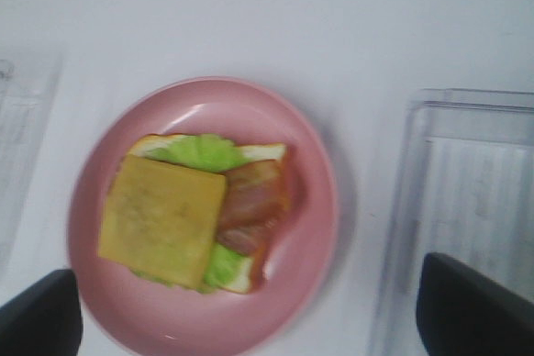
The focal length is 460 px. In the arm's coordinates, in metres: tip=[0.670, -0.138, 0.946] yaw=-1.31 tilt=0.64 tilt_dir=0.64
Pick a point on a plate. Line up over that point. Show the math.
Plate: pixel (178, 327)
Spot straight below the gripper: (308, 287)
Gap right in the picture ≈ -0.094 m
Gap up in the picture ≈ -0.028 m
Picture right, in the arm's axes = (cos(yaw), sin(yaw)) = (cos(-1.31), sin(-1.31)) = (0.258, -0.966)
Picture up, in the arm's axes = (-sin(yaw), cos(yaw)) = (0.966, 0.258)
Move = gap right × picture right + gap up × picture up = -0.094 × (0.258, -0.966) + (-0.028) × (0.966, 0.258) = (-0.051, 0.084) m
Goal = tip + move = (0.670, -0.138) + (-0.051, 0.084) = (0.619, -0.054) m
Length of the move = √((-0.051)² + 0.084²) = 0.098 m
Lined up before the move (within 0.02 m)? 0.098 ≥ 0.02, so no
